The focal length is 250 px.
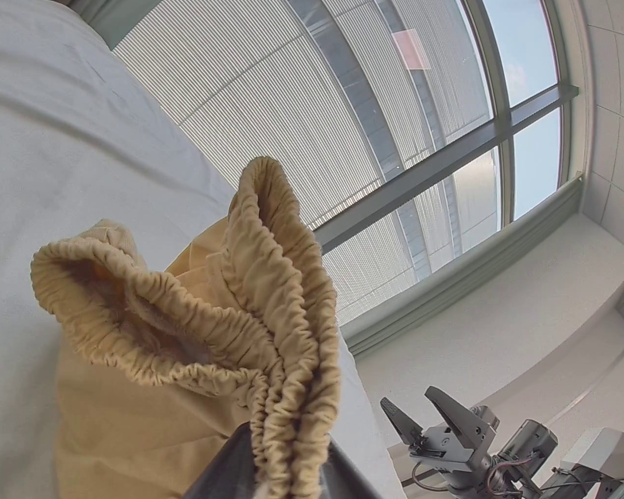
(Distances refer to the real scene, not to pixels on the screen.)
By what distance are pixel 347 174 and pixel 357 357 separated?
54.77 inches

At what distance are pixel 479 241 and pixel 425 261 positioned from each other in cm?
53.0

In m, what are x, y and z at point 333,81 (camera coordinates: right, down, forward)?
(0.116, -0.769, 1.085)

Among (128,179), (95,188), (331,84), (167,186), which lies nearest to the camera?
(95,188)

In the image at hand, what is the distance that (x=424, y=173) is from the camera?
1.41 m

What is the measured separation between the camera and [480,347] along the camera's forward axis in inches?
64.70

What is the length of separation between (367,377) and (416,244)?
3.527 ft

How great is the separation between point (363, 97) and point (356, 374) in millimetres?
1314

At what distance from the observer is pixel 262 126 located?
109.4 cm

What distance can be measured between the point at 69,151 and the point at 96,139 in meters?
0.08

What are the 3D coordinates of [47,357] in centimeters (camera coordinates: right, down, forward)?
(-19.7, 7.3, 11.5)

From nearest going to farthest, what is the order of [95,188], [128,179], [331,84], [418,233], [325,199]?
[95,188] → [128,179] → [331,84] → [325,199] → [418,233]

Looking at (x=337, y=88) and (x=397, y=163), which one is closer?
(x=337, y=88)

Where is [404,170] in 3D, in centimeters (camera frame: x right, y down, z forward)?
(53.7, -46.6, 145.7)

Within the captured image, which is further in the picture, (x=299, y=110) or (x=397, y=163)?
(x=397, y=163)

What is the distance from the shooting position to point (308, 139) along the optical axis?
1.20 m

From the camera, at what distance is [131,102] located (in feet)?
1.80

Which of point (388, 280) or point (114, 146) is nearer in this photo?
point (114, 146)

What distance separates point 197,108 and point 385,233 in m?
1.20

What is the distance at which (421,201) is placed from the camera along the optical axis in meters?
1.50

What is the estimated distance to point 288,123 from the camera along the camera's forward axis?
44.25 inches

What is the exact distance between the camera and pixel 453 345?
1735 millimetres

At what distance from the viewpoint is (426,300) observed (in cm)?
180.6
